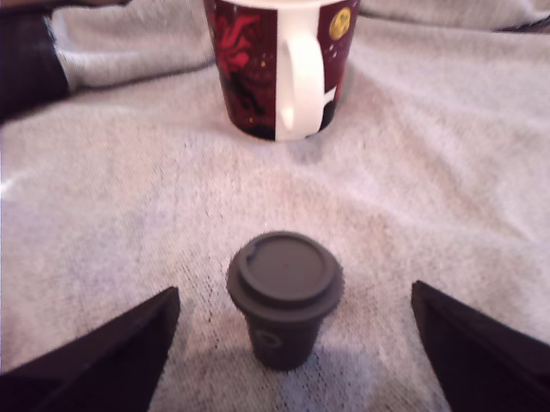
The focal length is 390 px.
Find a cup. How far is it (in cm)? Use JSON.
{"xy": [281, 51], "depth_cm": 18.8}
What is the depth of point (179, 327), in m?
0.16
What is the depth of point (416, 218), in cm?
19.7
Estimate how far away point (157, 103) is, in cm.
25.9
